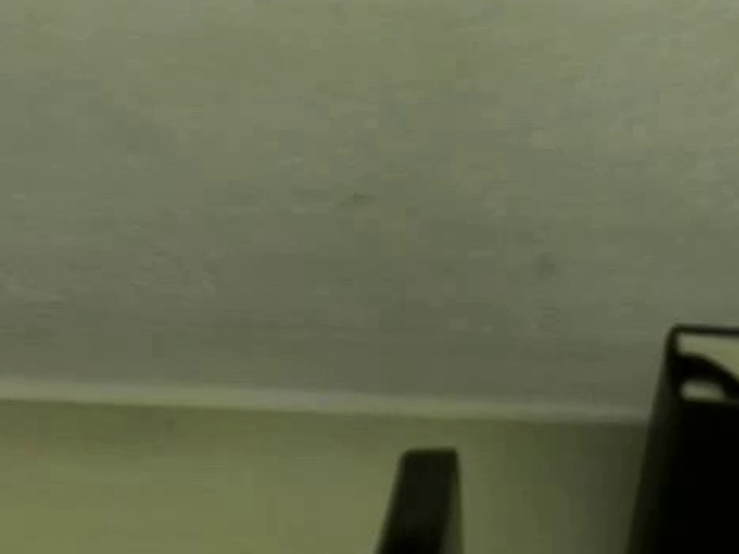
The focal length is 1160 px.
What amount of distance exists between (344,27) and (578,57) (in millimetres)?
57

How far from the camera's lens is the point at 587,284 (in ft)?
0.67

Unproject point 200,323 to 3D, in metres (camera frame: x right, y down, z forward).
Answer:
(-0.028, 0.008, 0.201)

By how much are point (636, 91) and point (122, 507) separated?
0.14 m

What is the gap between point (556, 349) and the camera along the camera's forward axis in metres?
0.19

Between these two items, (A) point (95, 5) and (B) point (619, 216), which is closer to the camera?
(B) point (619, 216)

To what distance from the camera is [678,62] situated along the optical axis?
270 millimetres

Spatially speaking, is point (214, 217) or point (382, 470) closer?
point (382, 470)

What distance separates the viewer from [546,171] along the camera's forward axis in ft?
0.77

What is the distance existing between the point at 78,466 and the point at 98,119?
8.7 cm

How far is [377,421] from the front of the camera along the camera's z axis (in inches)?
7.26

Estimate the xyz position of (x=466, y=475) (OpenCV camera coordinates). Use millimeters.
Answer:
(16, 33, 189)

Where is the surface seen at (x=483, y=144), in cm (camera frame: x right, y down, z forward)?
(2.4, -2.7, 24.4)

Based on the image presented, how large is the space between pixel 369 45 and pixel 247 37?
2.9 centimetres

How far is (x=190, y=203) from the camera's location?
0.760ft

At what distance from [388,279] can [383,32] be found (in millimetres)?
99

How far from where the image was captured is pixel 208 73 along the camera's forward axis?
273 millimetres

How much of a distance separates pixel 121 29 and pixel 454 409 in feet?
0.50

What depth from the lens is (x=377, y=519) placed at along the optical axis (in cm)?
19.9

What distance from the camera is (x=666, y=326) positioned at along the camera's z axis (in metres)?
0.19

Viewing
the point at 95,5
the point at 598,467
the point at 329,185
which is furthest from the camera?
the point at 95,5

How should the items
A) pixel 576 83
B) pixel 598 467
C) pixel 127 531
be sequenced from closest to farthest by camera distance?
pixel 598 467 < pixel 127 531 < pixel 576 83

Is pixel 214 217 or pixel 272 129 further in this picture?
pixel 272 129
